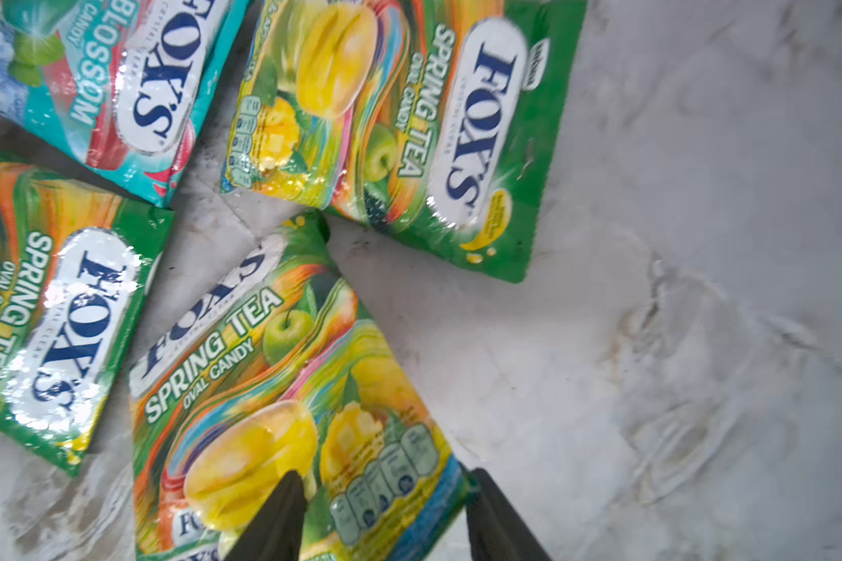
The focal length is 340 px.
Looking at this frame, should the TCP go left to align with the packet @ (272, 387)? Format: JSON

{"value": true}

The packet @ (272, 387) — how far ahead of the fingertips along the approach axis, in inches? Format: JSON

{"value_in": 1.2}

In the camera on the hand, the packet @ (272, 387) is how much up or down from the gripper center line, in inches? Format: JSON Count up as positive.

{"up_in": 0.3}

